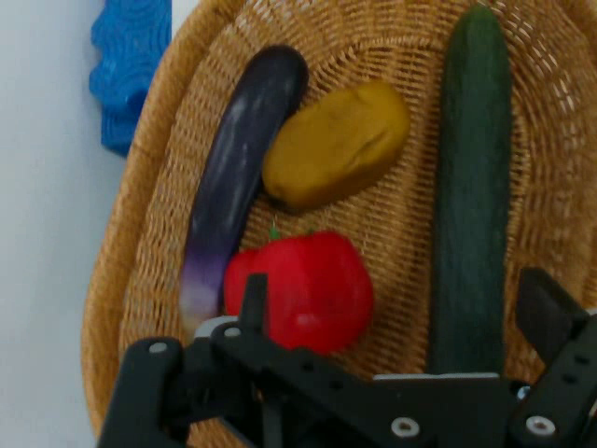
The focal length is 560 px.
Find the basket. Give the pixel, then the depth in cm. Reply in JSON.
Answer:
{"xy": [141, 279], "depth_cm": 34.7}

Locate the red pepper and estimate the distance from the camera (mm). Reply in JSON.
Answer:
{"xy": [302, 288], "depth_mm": 302}

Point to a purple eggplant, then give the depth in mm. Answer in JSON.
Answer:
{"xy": [239, 178], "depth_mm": 355}

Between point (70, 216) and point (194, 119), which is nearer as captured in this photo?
point (194, 119)

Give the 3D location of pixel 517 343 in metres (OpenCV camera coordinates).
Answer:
(0.114, 0.063, 0.296)

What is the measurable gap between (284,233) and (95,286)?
118 millimetres

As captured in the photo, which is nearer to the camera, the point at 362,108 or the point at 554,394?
the point at 554,394

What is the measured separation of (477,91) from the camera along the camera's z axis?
11.85 inches

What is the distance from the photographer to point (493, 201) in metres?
0.282

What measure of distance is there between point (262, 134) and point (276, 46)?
57mm

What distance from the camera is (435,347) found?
10.54 inches

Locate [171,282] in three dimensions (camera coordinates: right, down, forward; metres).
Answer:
(-0.081, 0.037, 0.357)

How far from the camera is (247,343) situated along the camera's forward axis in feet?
0.429

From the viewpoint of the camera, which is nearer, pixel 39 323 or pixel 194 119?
pixel 194 119

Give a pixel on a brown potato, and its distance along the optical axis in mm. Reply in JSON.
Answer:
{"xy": [336, 143], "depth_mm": 308}

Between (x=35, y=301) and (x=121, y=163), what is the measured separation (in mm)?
177

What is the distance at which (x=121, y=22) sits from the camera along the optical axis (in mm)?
564

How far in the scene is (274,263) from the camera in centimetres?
31.2

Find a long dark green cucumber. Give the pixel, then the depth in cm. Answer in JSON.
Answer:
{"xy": [471, 187], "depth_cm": 28.5}

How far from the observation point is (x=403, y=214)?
34.3 centimetres

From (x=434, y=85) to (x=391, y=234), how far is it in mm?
97

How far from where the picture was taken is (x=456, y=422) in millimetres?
103
